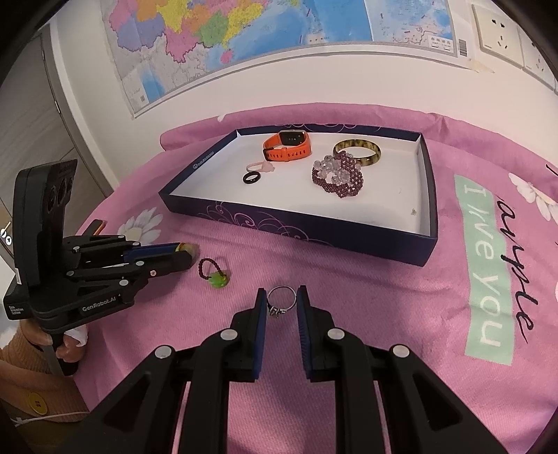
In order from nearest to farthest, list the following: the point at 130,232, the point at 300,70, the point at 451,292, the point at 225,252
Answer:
the point at 451,292 < the point at 225,252 < the point at 130,232 < the point at 300,70

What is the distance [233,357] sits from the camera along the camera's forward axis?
0.07 m

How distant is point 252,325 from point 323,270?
8.0 centimetres

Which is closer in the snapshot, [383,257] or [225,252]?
[383,257]

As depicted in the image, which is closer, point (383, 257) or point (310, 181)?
point (383, 257)

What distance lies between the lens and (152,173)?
1.293 feet

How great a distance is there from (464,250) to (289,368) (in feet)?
0.53

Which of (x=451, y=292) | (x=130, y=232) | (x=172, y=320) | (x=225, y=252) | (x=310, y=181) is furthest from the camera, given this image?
(x=130, y=232)

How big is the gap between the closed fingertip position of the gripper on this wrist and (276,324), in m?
0.02

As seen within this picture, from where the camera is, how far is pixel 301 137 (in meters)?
0.28

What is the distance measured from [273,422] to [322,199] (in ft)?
0.61

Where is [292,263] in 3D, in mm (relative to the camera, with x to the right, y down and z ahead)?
(9, 17, 162)

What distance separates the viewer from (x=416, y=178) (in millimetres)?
192

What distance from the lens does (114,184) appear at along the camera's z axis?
1090 mm

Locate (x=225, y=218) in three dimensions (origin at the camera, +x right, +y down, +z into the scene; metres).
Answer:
(-0.054, -0.022, 0.204)

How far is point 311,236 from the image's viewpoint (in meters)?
0.16

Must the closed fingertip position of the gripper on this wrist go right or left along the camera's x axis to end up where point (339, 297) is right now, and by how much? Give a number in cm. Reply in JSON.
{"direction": "right", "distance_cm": 3.8}

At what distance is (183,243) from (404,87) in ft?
1.21

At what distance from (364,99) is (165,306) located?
15.29 inches

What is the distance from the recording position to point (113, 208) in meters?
0.34

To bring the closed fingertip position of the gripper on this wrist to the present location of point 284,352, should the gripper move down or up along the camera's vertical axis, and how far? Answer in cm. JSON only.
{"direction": "down", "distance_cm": 3.1}

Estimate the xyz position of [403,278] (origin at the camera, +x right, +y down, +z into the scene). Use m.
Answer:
(0.086, 0.025, 0.130)

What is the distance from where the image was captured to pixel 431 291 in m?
0.12

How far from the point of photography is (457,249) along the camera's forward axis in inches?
5.08

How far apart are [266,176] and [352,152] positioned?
116mm

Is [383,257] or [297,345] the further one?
[383,257]

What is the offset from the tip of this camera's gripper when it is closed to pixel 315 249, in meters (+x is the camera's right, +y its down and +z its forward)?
(0.026, -0.031, 0.036)
